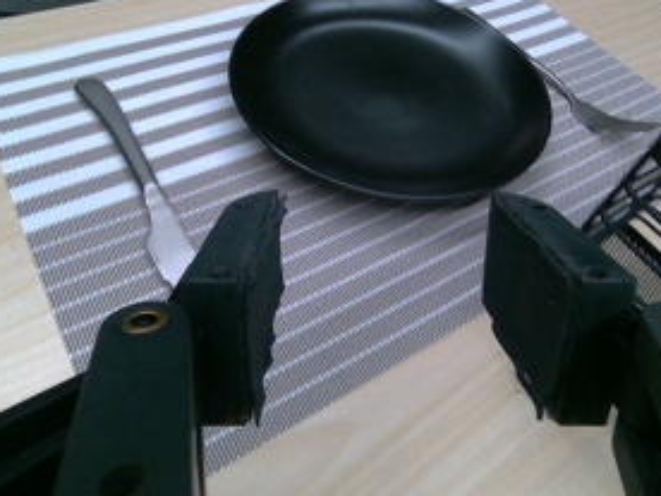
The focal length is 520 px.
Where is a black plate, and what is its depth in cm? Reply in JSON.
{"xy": [386, 89], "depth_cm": 36.1}
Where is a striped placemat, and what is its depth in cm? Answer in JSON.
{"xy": [362, 281], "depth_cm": 27.5}
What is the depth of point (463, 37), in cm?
38.8
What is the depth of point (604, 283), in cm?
7.1
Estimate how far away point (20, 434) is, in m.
0.06
